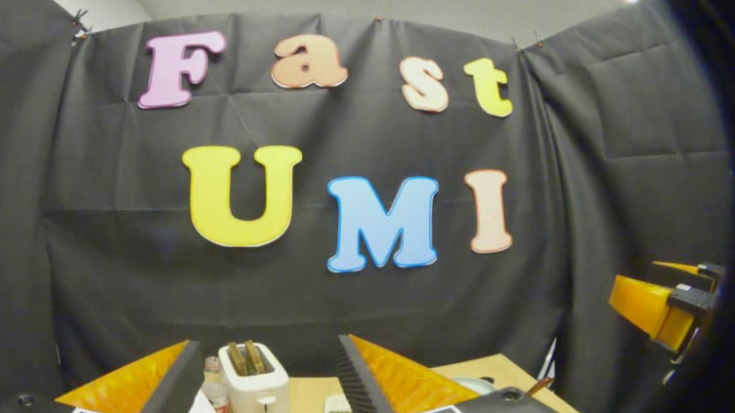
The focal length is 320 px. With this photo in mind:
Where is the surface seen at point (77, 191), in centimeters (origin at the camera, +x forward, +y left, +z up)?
(67.4, 90.3, 5.3)

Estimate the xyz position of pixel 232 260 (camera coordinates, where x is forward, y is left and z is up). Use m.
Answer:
(0.840, 0.389, -0.184)

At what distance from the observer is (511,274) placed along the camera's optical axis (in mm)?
1079

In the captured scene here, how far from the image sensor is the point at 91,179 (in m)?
0.70

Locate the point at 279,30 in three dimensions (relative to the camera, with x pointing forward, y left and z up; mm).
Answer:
(931, 266, 723)

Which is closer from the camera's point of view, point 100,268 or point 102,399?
point 102,399

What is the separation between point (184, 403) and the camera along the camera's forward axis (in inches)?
3.57

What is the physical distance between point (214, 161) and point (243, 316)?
55.1cm

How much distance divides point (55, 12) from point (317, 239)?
139.3cm

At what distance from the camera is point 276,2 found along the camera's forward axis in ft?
6.42

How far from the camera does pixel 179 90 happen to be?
2.678 ft

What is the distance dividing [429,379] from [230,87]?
1023 mm

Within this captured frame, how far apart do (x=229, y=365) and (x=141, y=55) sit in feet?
3.87

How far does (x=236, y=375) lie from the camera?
0.56 m

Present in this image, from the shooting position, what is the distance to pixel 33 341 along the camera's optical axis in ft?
1.50

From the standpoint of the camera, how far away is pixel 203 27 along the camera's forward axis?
853 mm

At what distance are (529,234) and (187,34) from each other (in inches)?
60.00

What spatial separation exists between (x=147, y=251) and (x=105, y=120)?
1.752 feet

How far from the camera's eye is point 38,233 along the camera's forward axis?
0.57m

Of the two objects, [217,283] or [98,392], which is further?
[217,283]
